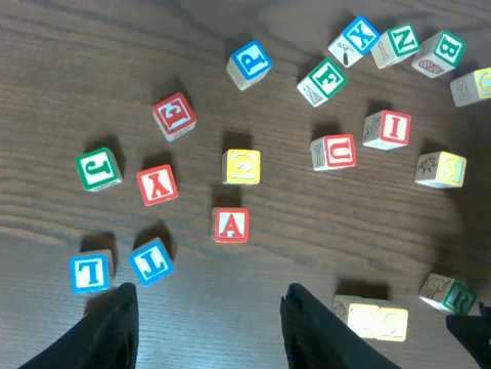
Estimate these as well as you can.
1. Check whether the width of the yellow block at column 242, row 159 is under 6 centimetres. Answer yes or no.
Yes.
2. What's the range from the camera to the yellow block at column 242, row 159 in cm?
It's about 30.1 centimetres away.
